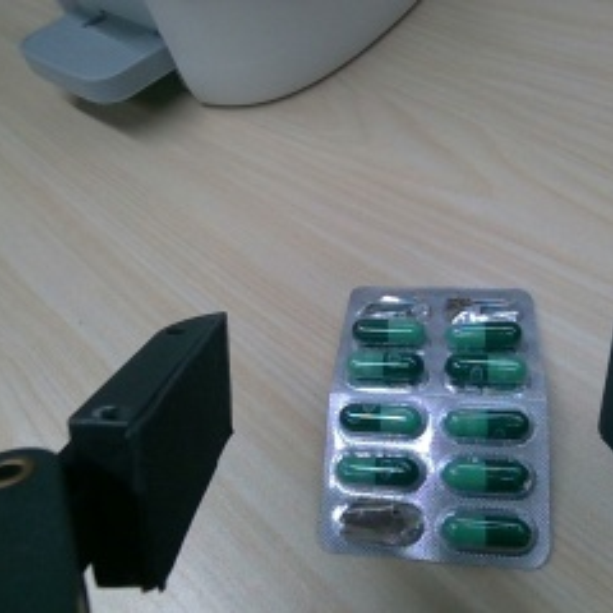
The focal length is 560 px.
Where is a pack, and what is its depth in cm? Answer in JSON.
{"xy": [440, 422], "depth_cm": 13.9}
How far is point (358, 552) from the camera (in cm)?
13.3
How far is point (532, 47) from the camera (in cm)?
23.9
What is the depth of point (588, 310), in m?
0.16
